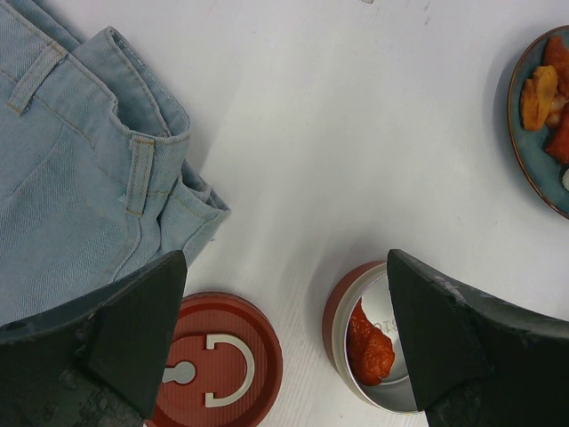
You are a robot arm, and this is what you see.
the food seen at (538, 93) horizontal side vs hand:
right
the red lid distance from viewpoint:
26.4 centimeters
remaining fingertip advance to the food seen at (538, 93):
21.9 centimeters
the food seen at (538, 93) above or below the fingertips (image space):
above
